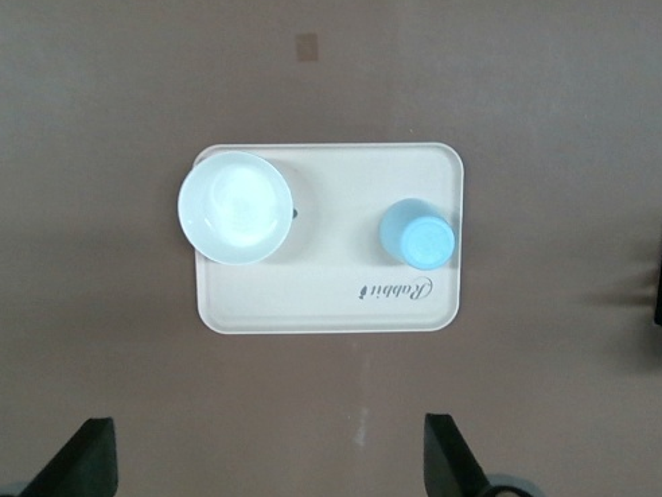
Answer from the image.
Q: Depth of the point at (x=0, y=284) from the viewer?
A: about 59.4cm
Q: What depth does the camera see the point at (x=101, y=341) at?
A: about 61.4cm
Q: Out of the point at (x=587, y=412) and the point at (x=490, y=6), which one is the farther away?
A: the point at (x=587, y=412)
